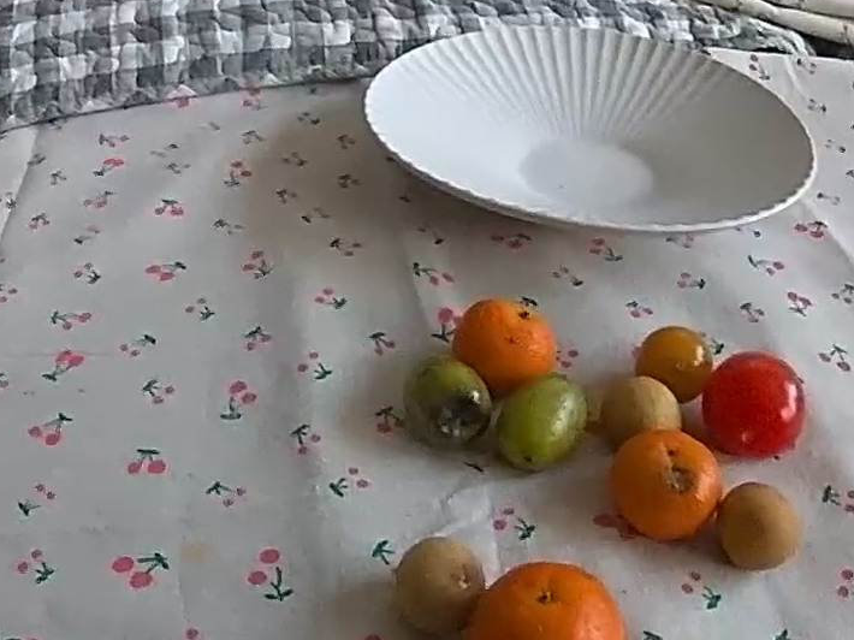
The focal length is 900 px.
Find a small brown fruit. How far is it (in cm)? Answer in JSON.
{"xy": [439, 585], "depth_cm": 24.4}
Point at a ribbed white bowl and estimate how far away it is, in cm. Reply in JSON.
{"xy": [587, 134], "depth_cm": 44.3}
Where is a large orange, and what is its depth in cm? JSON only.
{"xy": [545, 639], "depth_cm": 21.7}
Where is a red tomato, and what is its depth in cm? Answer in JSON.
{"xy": [752, 404], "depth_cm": 28.4}
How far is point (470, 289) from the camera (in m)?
0.361
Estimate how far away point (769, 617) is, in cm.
25.3
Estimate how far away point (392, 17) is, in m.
0.488
